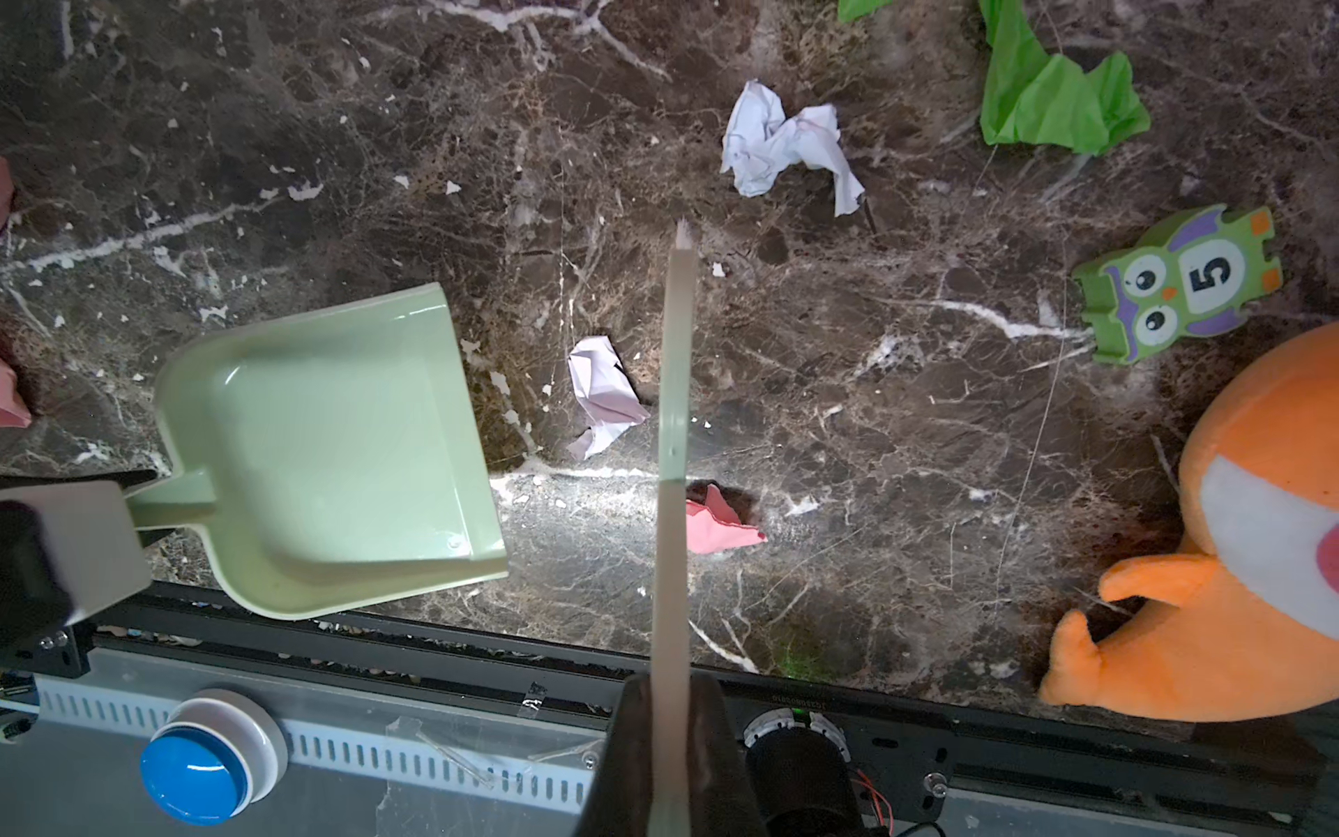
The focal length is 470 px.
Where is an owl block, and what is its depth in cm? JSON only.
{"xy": [1180, 289], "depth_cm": 21.5}
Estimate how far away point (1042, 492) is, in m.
0.260
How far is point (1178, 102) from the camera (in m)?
0.215
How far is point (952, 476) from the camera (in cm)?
26.3
